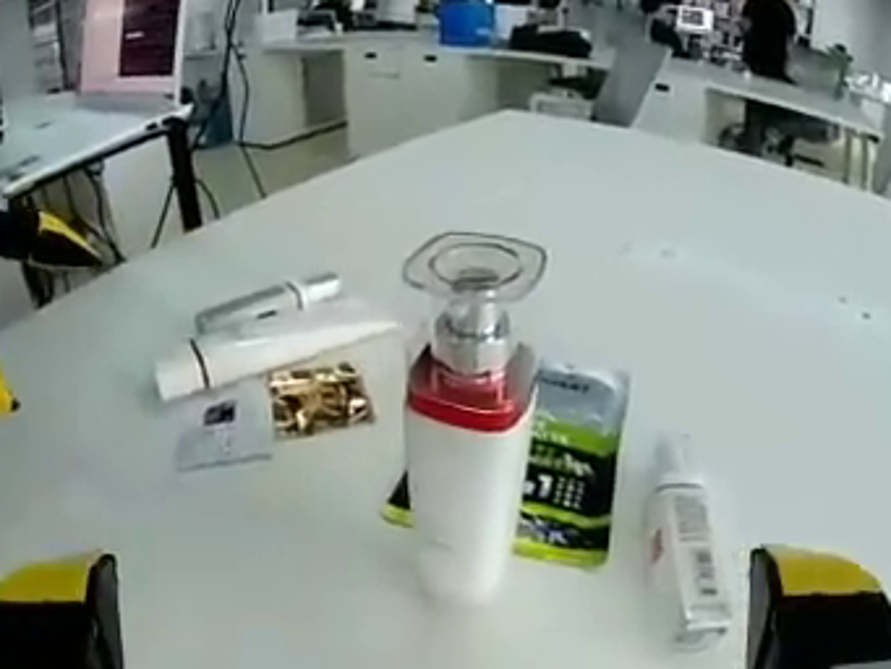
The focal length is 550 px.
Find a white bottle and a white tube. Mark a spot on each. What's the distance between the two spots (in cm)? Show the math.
White bottle: at (474, 372), depth ≈ 16.7 cm
White tube: at (246, 351), depth ≈ 36.8 cm
Difference in the image plane ≈ 14.2 cm
Depth difference = 36.8 − 16.7 = 20.1 cm
Total distance = √(difference in the image plane² + depth difference²) = √(14.2² + 20.1²) = 24.6 cm
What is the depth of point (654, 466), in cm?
30.0
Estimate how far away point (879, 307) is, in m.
0.450
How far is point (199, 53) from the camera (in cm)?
362.0
